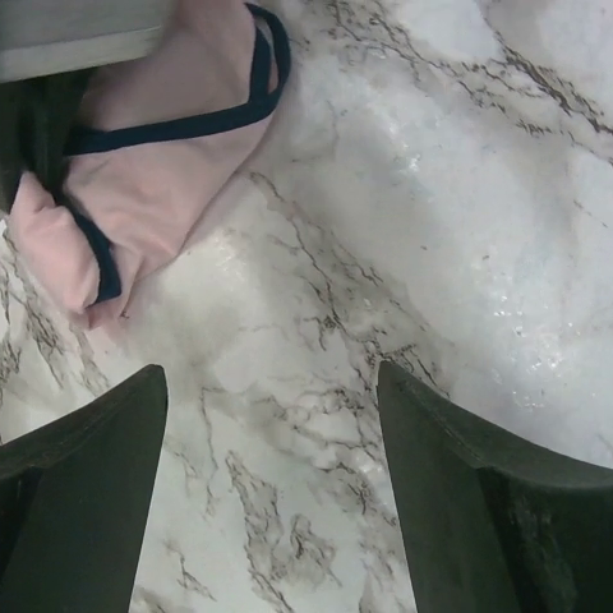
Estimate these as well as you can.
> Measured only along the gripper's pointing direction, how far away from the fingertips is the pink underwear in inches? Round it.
5 in
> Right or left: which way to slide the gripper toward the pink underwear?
Left
